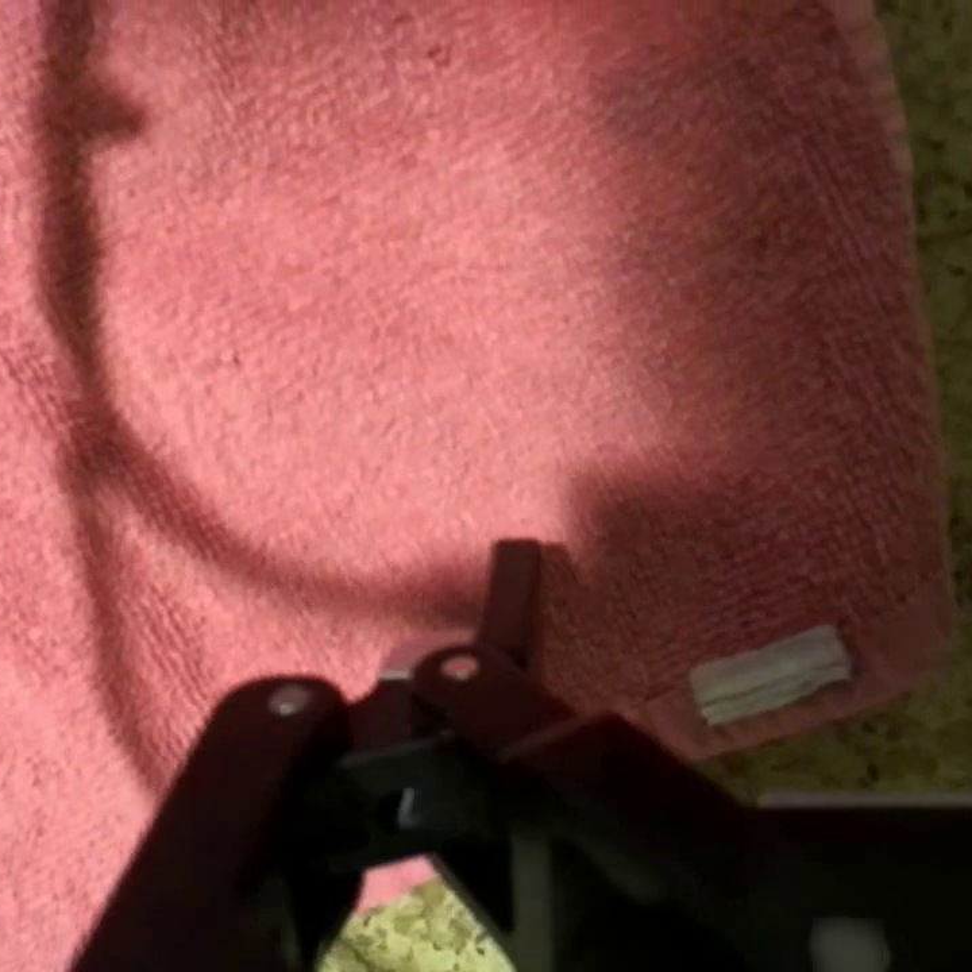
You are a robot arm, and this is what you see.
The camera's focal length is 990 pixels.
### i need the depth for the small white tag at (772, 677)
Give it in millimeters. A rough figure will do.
About 158 mm.

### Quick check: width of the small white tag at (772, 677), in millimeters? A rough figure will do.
About 10 mm.

